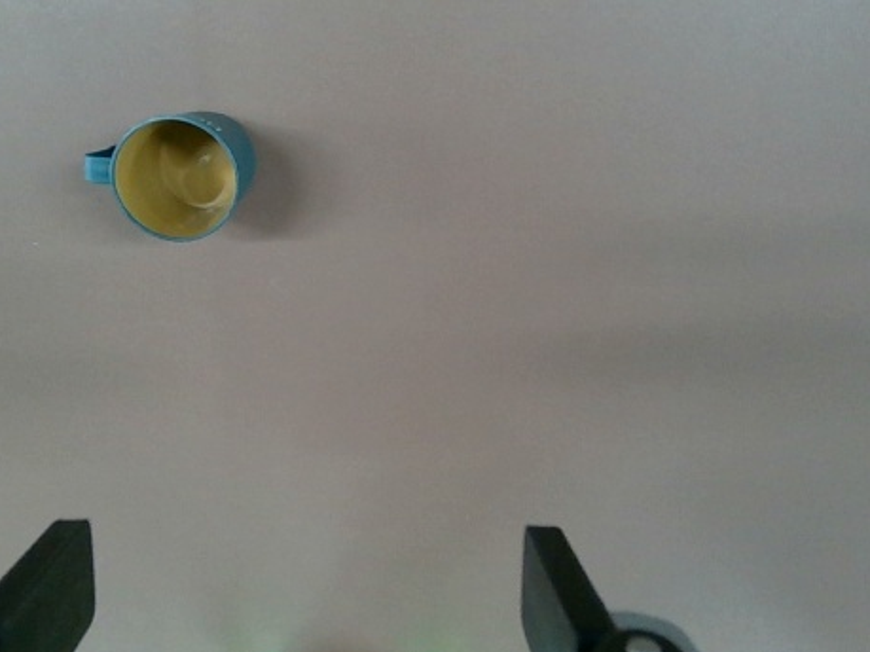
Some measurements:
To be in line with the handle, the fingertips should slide sixteen centimetres to the left.
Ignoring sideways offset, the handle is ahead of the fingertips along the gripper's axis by thirty-three centimetres.
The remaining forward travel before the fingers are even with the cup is forty-one centimetres.
